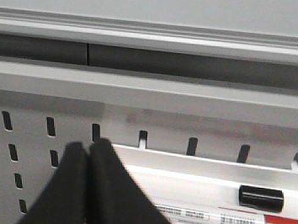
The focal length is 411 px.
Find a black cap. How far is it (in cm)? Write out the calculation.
Location: (262, 197)
Opposite edges: (259, 210), (262, 188)
Span in the image = sqrt((262 - 259)**2 + (210 - 188)**2) = 22 px
True span ~ 1.7 cm
Depth = focal length * true span / span in the image = 411 * 1.7 / 22 = 31.8 cm
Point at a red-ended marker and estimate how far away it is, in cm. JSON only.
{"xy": [240, 219], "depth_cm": 31.1}
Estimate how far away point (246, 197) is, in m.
0.326
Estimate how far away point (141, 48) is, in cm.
27.7
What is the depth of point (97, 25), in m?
0.277
